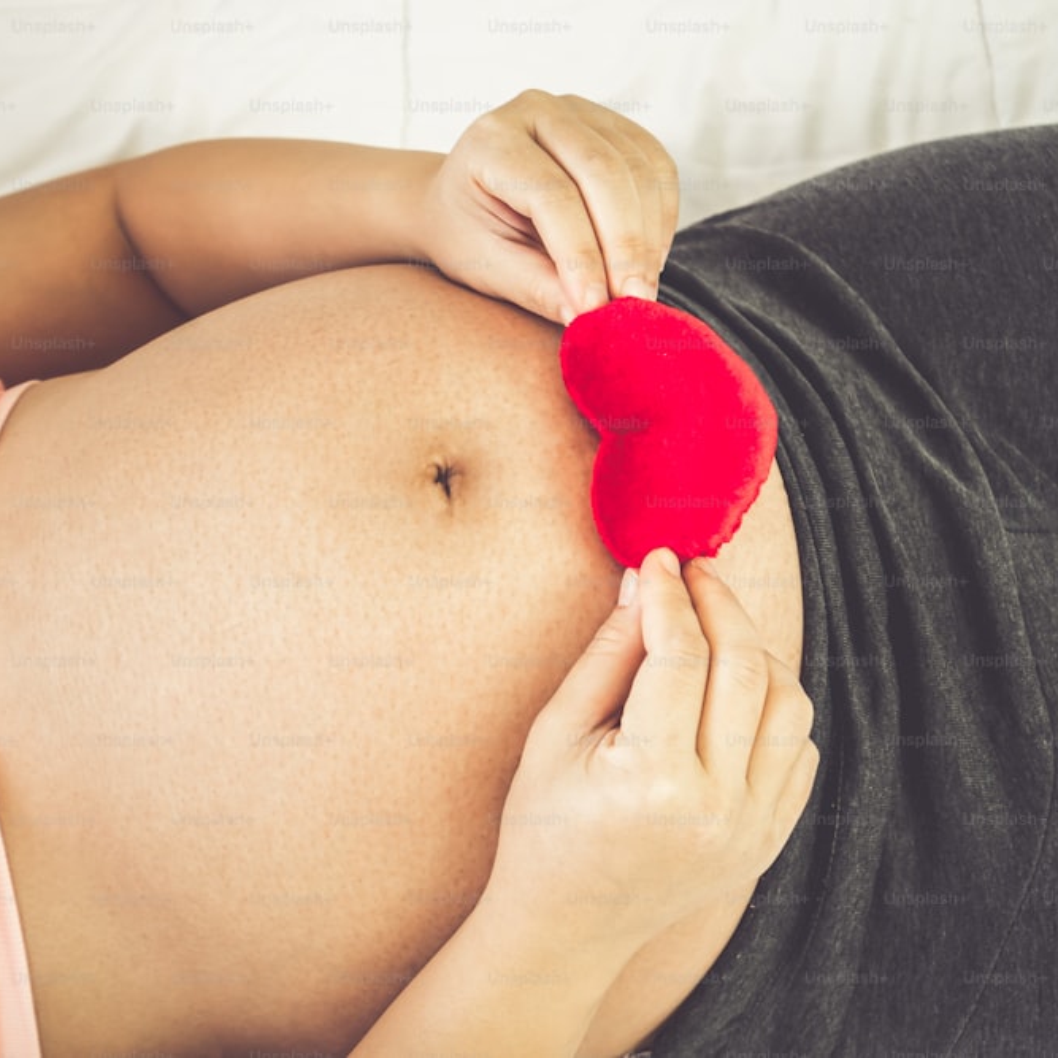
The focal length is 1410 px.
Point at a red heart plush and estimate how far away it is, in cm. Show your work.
Location: (665, 429)
Edges: (627, 299), (706, 552)
Span in pixels = √((706 - 627)² + (552 - 299)²) = 265 px
Real span ≈ 9.0 cm
Depth = focal length · real span / span in pixels = 1410 · 9.0 / 265 = 47.9 cm
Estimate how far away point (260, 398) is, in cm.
52.3
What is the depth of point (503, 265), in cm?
53.6
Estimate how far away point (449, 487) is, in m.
0.506
